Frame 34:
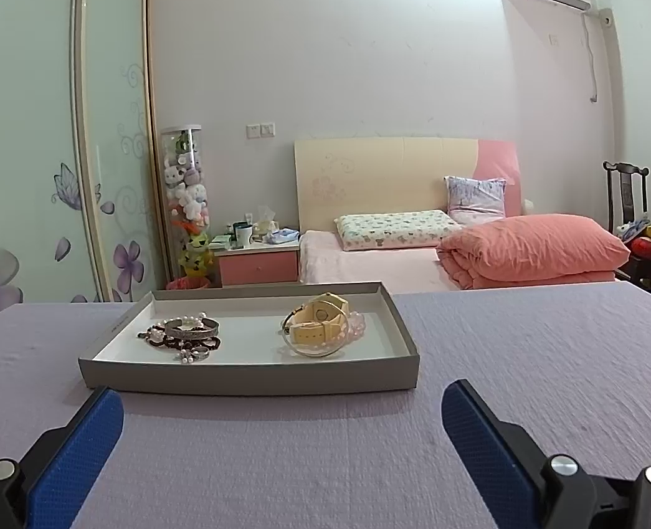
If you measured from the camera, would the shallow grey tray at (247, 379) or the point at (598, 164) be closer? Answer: shallow grey tray at (247, 379)
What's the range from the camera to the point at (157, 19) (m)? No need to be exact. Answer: 2.0
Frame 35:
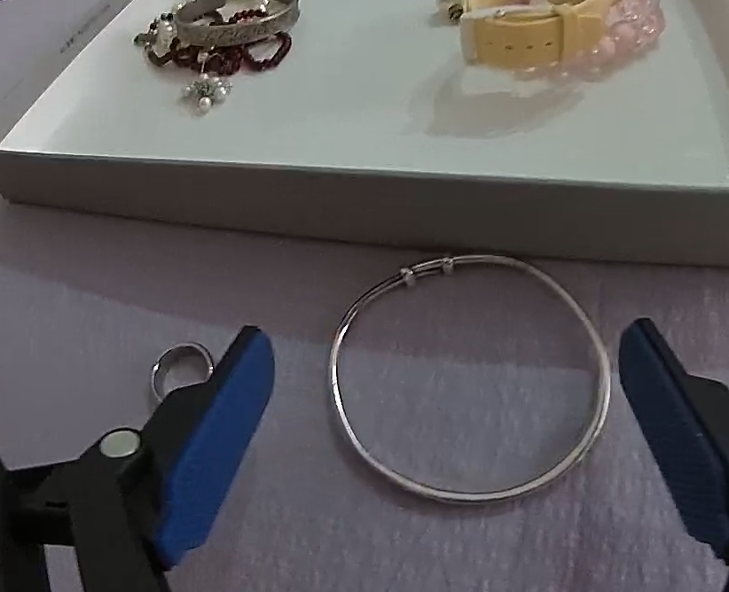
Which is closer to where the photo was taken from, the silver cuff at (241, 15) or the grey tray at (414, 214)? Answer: grey tray
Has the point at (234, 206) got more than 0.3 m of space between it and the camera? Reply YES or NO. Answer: NO.
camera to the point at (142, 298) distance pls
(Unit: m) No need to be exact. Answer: 0.2
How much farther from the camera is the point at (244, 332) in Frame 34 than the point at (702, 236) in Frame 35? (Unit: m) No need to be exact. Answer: 0.3
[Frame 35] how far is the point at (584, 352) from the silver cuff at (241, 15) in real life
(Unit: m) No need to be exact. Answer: 0.2
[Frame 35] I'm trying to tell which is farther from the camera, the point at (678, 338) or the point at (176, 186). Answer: point at (176, 186)
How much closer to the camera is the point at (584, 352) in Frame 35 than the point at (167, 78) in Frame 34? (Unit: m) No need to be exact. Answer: 2.0
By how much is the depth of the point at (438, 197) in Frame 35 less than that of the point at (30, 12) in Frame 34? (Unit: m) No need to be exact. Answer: 0.7
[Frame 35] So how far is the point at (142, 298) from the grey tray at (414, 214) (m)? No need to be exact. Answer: 0.1
